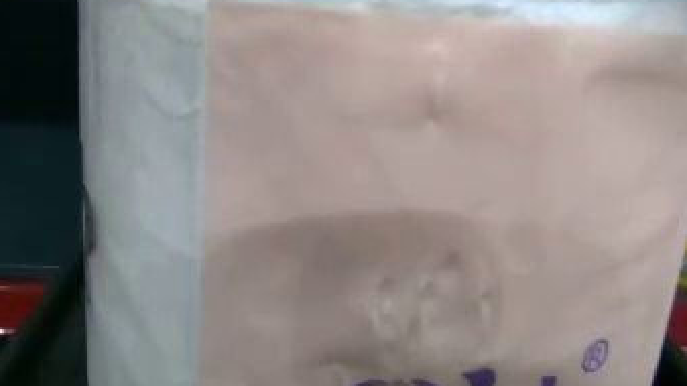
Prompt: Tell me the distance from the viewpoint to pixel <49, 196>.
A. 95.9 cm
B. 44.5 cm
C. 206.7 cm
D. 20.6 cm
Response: B

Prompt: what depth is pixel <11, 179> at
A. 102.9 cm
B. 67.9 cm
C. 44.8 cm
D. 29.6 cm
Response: C

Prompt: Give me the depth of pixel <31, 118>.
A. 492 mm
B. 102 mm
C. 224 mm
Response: A

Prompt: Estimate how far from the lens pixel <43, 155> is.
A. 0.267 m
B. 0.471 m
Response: B

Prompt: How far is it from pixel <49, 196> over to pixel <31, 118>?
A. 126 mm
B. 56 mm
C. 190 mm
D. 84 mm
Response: D

